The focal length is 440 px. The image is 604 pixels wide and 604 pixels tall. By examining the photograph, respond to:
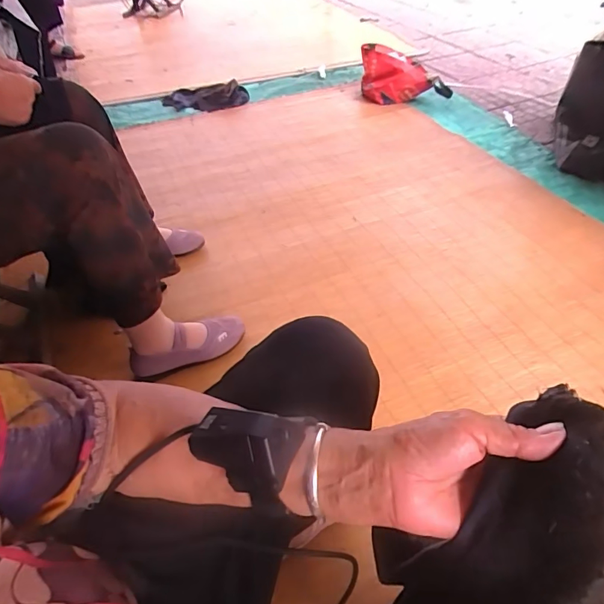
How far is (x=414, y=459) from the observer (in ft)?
0.821

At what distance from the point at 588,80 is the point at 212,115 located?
1268mm

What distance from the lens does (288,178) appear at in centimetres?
138.4

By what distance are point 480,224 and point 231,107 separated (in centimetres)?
109.5

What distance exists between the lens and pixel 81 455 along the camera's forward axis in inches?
11.22

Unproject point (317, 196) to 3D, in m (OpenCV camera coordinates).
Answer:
(0.045, -0.312, 1.291)

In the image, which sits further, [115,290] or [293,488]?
[115,290]

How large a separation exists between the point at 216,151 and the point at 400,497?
1452 mm

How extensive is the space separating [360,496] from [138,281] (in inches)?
23.14

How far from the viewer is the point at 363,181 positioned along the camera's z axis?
1.332m

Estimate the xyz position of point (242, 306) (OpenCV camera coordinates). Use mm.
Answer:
(-136, 10, 994)

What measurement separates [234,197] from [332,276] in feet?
1.532

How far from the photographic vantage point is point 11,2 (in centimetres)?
125.8

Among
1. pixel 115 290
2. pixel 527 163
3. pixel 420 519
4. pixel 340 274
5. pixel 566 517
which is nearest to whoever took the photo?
pixel 566 517

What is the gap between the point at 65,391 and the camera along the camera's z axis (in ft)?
0.965

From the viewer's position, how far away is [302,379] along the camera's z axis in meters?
0.360

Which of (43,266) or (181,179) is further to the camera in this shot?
(181,179)

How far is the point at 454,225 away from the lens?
3.865 ft

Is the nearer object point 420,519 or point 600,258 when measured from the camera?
point 420,519

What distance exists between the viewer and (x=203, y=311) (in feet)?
3.274

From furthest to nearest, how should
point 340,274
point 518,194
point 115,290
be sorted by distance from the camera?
point 518,194 → point 340,274 → point 115,290

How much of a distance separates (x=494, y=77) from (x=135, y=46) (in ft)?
5.932

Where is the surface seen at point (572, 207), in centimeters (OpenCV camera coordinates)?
(74.9, -26.1, 121.1)
